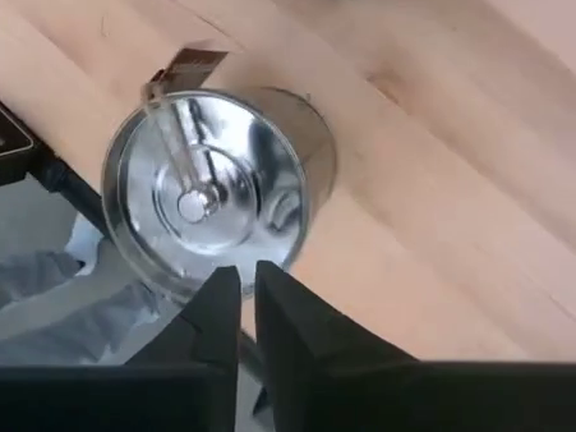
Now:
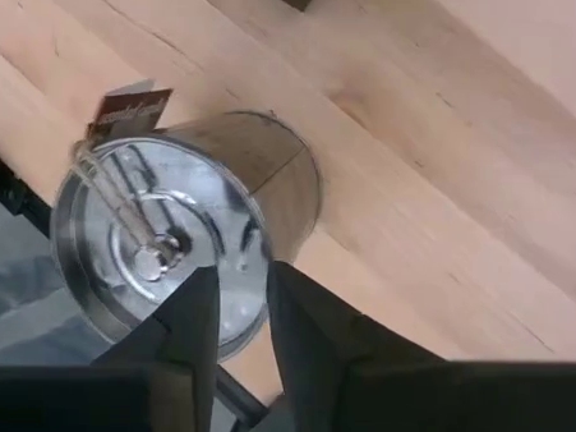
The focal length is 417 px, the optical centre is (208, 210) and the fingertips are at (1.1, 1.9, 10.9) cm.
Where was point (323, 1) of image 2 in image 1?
out of view
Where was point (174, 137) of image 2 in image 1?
[230, 94]
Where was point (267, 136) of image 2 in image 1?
[301, 114]
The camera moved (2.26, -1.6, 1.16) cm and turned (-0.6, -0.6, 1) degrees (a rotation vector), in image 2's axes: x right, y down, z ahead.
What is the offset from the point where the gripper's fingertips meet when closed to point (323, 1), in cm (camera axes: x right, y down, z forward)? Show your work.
Same point in image 1: out of view, so can't triangulate
Depth by eye ≈ 16.8 cm
Right of the camera = (x − centre x) × depth ÷ focal length = (323 − 208) × 16.8 ÷ 417 = 4.6 cm
Down from the camera = (y − centre y) × depth ÷ focal length = (1 − 210) × 16.8 ÷ 417 = -8.4 cm
Offset = (right, down, depth) − fingertips = (4.6, -8.4, 16.8) − (1.1, 1.9, 10.9) = (3.5, -10.3, 5.9) cm
Would closing now pinch that exact spot? no
